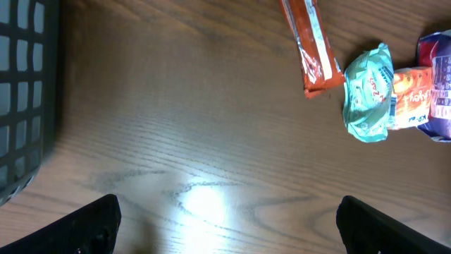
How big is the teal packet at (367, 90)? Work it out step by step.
Real size ≈ 11.3 cm
Edge pixels: (364, 142), (370, 51)
Apparent size = √((370 - 364)² + (142 - 51)²) = 91 px
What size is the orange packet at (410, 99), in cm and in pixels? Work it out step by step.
Real size ≈ 7.4 cm
Edge pixels: (408, 127), (414, 67)
Apparent size = √((414 - 408)² + (127 - 67)²) = 60 px
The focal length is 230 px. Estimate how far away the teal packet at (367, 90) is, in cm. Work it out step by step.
Depth = focal length × real size / apparent size = 230 × 11.3 / 91 = 28.6 cm
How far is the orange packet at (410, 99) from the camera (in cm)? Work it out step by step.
Depth = focal length × real size / apparent size = 230 × 7.4 / 60 = 28.4 cm
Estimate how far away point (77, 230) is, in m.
0.07
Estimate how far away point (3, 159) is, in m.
0.19
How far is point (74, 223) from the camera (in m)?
0.07
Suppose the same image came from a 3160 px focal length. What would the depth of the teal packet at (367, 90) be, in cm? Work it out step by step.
Depth = focal length × real size / apparent size = 3160 × 11.3 / 91 = 392.4 cm
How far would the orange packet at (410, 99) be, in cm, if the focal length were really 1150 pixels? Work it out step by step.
Depth = focal length × real size / apparent size = 1150 × 7.4 / 60 = 141.8 cm
